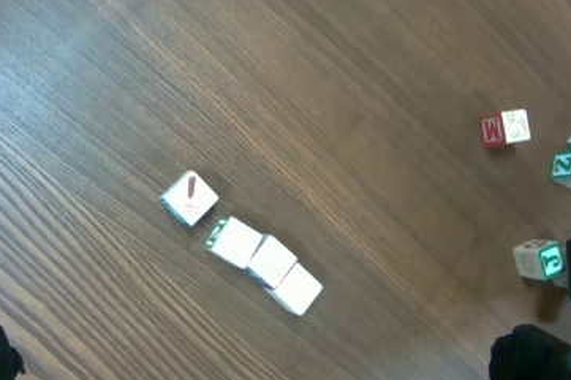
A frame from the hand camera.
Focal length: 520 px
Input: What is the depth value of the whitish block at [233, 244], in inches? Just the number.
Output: 15
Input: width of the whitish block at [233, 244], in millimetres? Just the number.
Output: 35
